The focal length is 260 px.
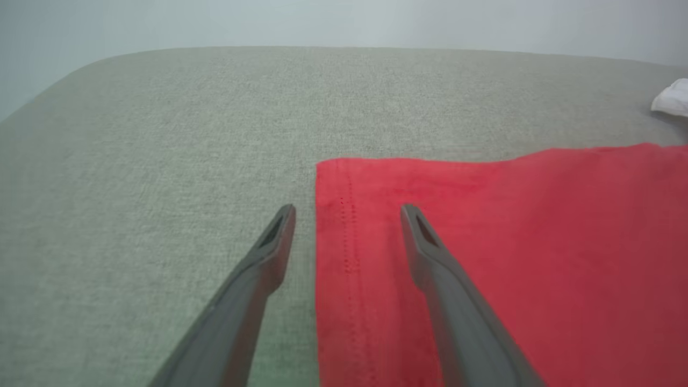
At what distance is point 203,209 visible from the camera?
0.438ft

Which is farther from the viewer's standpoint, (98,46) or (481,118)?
(98,46)

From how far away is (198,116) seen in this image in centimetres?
18.2

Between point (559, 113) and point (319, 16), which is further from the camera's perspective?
point (319, 16)

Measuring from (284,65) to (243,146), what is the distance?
0.115 metres

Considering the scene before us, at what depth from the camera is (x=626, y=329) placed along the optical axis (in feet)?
0.324

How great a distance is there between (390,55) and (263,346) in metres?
0.265

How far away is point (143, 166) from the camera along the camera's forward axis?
153 millimetres

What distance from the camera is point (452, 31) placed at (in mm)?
426

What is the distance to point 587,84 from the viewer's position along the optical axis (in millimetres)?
228

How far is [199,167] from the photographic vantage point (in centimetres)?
15.1

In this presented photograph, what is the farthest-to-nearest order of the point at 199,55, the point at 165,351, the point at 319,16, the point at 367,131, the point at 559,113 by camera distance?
the point at 319,16
the point at 199,55
the point at 559,113
the point at 367,131
the point at 165,351

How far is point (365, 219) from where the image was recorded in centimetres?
12.9

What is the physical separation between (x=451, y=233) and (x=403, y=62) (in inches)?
7.49

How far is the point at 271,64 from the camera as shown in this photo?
23.6cm

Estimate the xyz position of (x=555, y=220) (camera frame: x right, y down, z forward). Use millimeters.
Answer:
(105, 7, 125)

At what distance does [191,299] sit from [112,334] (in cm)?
3.3

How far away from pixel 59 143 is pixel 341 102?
0.203 m

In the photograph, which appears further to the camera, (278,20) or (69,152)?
(278,20)

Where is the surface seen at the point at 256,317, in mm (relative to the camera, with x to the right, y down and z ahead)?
(-25, 31, 72)

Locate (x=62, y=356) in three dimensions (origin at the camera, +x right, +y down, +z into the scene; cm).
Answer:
(-11.3, 6.0, 9.5)

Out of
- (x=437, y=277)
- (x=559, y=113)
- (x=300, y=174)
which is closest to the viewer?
(x=437, y=277)

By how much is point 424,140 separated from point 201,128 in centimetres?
14.9
